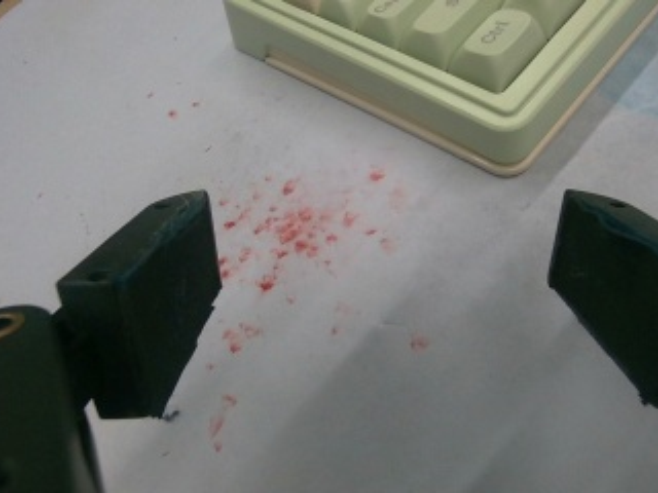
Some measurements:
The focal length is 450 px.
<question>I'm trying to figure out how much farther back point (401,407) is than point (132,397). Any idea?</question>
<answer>3.7 cm</answer>
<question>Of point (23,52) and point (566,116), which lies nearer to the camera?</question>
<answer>point (566,116)</answer>
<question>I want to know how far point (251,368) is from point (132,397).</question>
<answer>6.0 cm</answer>
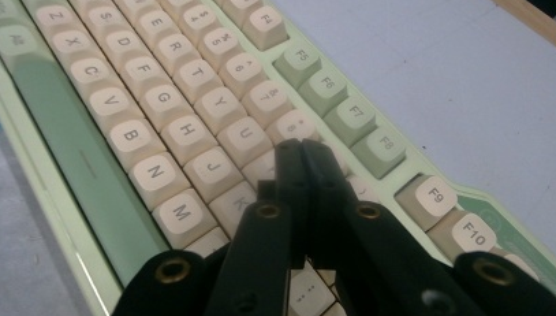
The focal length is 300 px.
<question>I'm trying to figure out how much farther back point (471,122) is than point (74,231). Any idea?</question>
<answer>9.6 cm</answer>
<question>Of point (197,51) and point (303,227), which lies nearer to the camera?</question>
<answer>point (303,227)</answer>
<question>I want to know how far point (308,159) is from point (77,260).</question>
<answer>8.6 cm</answer>
